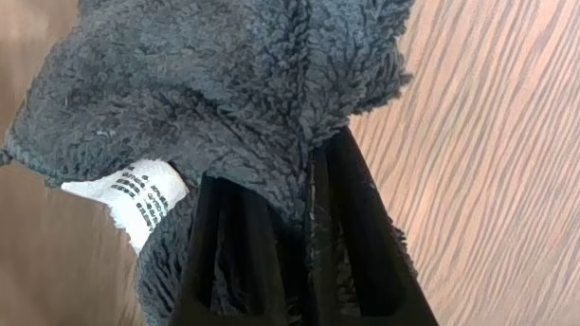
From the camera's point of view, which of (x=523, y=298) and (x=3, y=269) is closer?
(x=3, y=269)

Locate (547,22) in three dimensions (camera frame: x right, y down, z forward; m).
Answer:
(0.139, -0.077, 0.347)

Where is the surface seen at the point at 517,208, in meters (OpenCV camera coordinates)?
(0.150, 0.030, 0.429)

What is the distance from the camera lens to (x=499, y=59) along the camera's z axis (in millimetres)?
356

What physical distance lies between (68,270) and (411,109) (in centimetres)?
24.6

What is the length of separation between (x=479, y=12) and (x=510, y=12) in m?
0.018

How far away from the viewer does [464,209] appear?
1.387 ft

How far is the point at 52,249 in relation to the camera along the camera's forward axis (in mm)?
390

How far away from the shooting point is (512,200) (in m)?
0.423

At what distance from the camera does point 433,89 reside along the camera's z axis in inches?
14.22

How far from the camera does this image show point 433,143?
1.260ft

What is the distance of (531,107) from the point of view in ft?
1.247

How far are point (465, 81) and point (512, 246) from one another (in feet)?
0.491

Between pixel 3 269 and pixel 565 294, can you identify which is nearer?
pixel 3 269

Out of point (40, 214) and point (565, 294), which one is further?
point (565, 294)

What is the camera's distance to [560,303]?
499 mm

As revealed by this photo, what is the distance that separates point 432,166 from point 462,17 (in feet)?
0.325
